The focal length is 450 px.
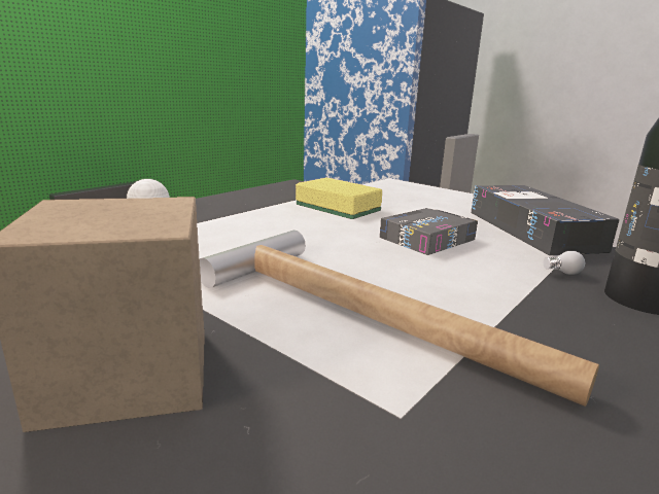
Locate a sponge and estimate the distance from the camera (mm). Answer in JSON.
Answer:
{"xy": [339, 198], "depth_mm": 599}

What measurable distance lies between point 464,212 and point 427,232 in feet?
0.657

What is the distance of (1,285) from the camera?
0.197 meters

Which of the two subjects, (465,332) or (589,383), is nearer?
(589,383)

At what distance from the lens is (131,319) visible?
21.7 centimetres

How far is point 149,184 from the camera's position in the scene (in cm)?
54.2

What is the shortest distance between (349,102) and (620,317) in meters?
1.881

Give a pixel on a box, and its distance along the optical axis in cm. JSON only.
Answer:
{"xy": [102, 310], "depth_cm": 21.2}

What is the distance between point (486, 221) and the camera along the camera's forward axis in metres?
0.609

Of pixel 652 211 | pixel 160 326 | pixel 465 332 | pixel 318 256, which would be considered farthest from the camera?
pixel 318 256

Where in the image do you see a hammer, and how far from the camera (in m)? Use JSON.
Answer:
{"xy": [407, 315], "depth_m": 0.312}

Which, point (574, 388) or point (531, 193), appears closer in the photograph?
point (574, 388)

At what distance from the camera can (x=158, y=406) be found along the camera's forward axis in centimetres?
23.6

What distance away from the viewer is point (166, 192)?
1.823 feet

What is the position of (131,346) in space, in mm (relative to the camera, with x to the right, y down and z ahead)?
(-97, 49, 221)

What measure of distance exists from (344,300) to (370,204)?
0.956 ft

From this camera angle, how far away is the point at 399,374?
0.280 meters

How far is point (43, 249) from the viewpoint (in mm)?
196

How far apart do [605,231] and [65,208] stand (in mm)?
511

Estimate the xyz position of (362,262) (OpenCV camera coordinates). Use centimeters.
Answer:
(3.3, 1.6, 45.2)
